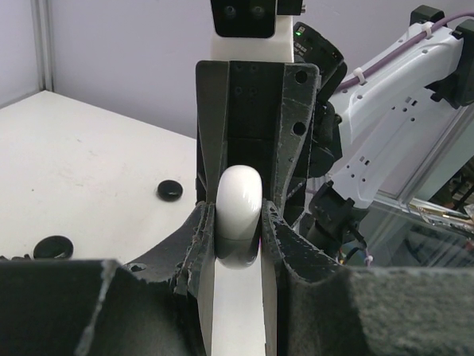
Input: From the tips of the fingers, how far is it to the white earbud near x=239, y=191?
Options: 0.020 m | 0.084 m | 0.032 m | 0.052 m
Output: 0.020 m
